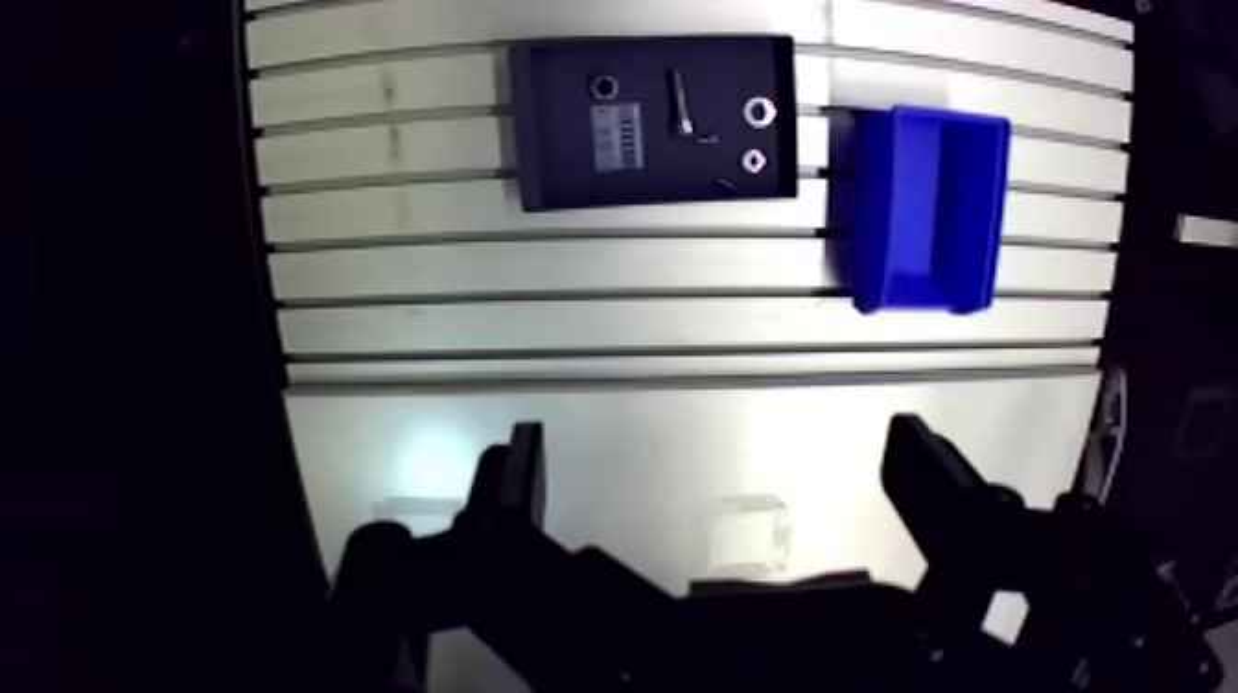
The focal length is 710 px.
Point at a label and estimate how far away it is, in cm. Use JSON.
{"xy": [616, 117], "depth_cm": 51.4}
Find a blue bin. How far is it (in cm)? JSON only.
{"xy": [931, 152], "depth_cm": 52.5}
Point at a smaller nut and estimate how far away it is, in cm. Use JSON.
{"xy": [754, 159], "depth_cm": 52.3}
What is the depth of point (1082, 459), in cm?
63.5
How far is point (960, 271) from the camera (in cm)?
52.5
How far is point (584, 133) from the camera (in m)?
0.518
